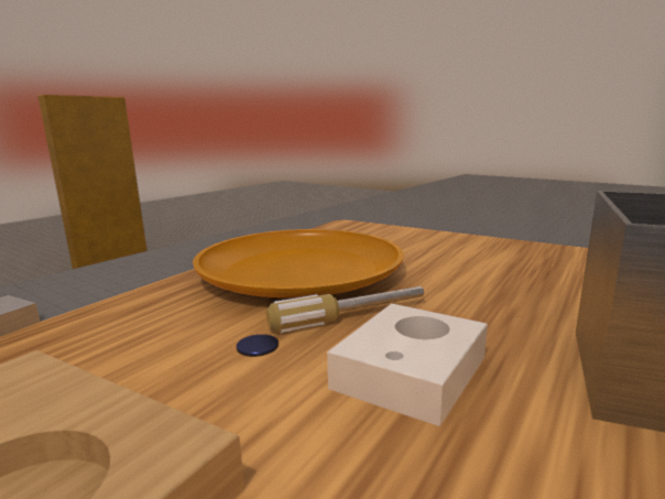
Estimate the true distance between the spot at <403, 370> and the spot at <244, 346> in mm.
around 93 millimeters
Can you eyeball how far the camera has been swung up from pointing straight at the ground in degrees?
around 74°
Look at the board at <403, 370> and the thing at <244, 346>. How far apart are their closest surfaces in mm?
around 43 millimeters
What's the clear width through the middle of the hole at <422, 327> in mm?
around 26 millimeters
